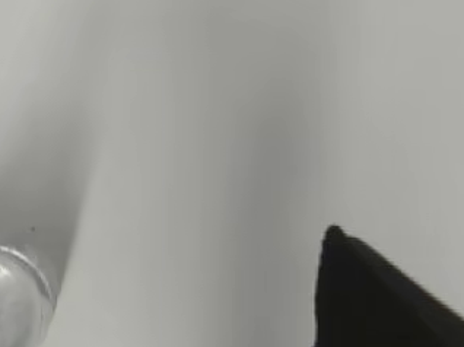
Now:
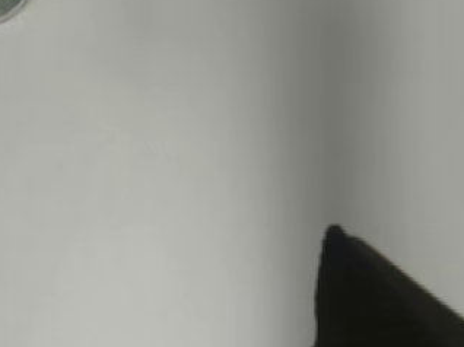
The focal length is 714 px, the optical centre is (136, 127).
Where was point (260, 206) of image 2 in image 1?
out of view
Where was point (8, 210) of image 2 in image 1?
out of view
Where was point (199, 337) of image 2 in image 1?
out of view
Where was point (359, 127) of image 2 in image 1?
out of view
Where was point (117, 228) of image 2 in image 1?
out of view
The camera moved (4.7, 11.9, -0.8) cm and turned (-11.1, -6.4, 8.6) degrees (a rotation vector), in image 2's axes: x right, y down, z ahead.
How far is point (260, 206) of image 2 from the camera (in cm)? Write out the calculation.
Same point in image 1: out of view, so can't triangulate
Depth ≈ 38.0 cm
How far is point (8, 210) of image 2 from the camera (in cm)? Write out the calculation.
Same point in image 1: out of view, so can't triangulate
Depth ≈ 39.2 cm
